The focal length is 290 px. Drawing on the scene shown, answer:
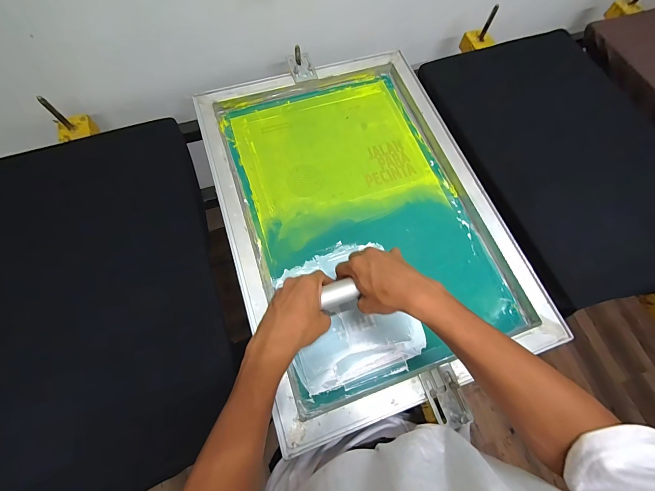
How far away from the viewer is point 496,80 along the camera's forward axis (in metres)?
0.67

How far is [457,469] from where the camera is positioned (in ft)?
0.96

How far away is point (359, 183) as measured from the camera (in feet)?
1.86

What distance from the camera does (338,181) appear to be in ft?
1.87

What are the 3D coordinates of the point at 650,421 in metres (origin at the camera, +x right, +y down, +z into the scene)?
(1.327, 0.720, 1.210)

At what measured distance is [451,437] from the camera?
1.194 feet

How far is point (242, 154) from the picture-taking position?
0.59m

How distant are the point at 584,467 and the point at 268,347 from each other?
0.938 ft

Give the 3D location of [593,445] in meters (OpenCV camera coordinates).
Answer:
(0.222, 0.167, 0.246)

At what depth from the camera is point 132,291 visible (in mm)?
499

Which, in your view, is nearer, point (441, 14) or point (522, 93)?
point (522, 93)

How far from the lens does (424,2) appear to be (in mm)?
841

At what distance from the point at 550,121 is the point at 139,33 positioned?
1011 mm

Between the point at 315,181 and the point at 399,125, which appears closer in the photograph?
the point at 315,181

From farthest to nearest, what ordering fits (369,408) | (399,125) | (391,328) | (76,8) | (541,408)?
(76,8) > (399,125) > (391,328) > (369,408) > (541,408)

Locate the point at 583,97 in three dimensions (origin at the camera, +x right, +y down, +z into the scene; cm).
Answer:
(49.5, -28.7, 57.1)

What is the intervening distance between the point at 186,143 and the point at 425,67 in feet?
1.89

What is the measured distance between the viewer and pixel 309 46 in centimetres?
90.4

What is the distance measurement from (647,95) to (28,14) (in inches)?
56.16

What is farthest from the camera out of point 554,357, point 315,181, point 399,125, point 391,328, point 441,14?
point 554,357

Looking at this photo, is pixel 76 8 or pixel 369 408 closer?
pixel 369 408

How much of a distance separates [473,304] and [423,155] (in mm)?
303

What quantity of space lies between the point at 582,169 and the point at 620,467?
0.54 meters
